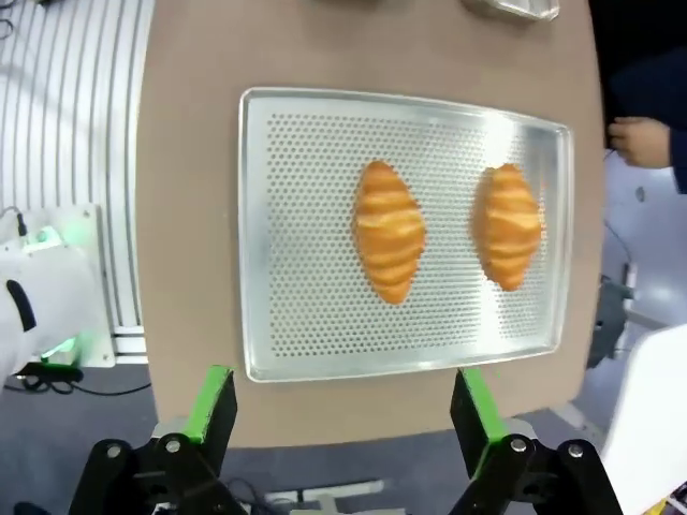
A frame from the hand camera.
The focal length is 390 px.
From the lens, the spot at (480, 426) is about 10 cm away.
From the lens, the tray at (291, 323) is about 41 cm away.
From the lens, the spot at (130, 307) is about 50 cm away.
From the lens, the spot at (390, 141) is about 40 cm away.
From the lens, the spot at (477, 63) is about 40 cm away.
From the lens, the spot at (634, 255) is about 159 cm away.
